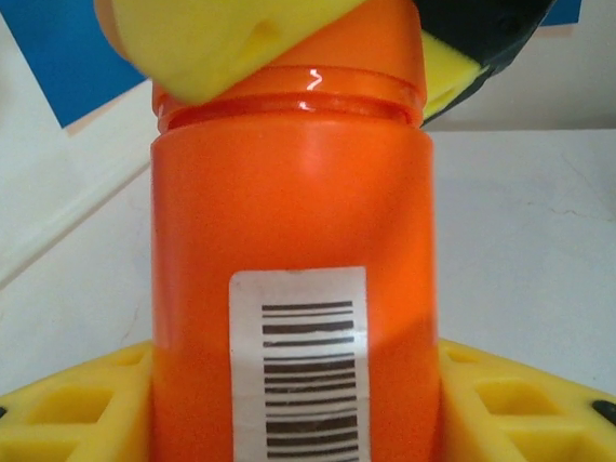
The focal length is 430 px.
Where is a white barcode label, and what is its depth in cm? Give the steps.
Pixel: (297, 321)
Edges: (231, 368), (367, 364)
Size in pixels = √((367 − 231)² + (368 − 364)²) = 136 px
Real size ≈ 1.9 cm
Depth = focal length × real size / size in pixels = 430 × 1.9 / 136 = 6.0 cm
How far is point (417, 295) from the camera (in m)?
0.065
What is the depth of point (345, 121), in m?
0.060
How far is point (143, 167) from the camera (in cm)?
75.8
